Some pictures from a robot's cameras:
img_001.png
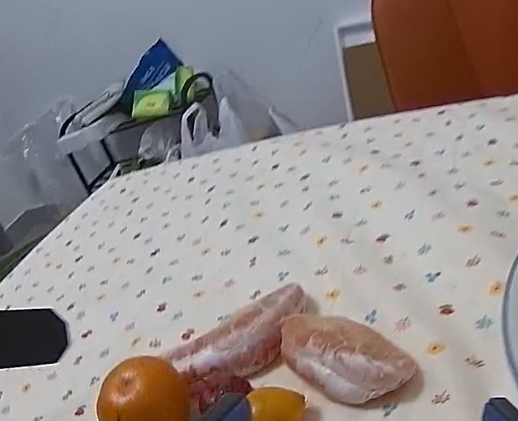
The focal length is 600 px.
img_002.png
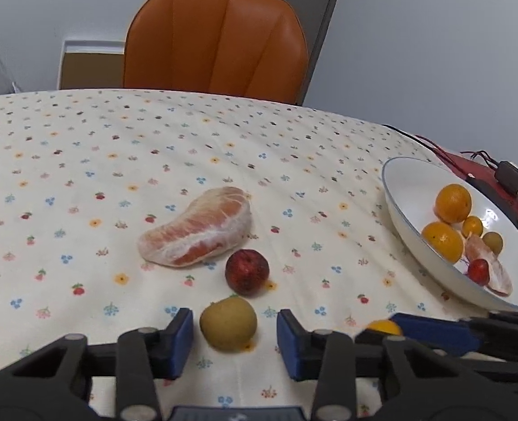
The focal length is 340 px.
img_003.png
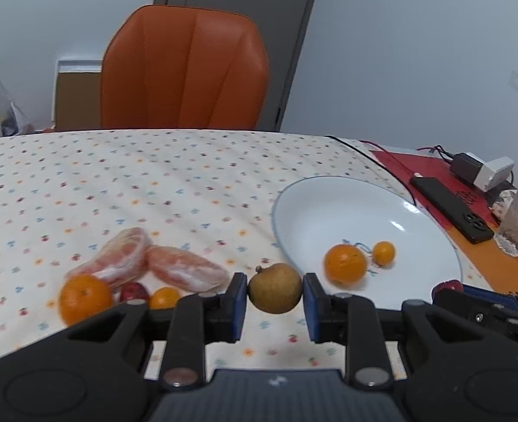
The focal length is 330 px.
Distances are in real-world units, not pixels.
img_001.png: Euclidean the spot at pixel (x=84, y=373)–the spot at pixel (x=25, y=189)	270.6 centimetres
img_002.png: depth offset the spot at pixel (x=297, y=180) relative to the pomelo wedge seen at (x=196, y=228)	10.8 centimetres
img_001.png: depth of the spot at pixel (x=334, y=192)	41.3 centimetres
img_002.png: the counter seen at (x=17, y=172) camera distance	21.7 centimetres
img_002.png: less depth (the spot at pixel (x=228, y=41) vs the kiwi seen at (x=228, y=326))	The kiwi seen at (x=228, y=326)
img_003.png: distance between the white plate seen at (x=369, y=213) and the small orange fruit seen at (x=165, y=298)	25.9 centimetres
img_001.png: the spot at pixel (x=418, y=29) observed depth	87.7 centimetres
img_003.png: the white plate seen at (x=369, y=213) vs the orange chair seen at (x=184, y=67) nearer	The white plate
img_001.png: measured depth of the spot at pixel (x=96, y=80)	233.3 centimetres
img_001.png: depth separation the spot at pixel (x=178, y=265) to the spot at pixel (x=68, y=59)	192.8 centimetres
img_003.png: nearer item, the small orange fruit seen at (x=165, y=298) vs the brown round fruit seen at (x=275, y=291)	The brown round fruit
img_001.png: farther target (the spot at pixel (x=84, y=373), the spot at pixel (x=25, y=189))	The spot at pixel (x=25, y=189)
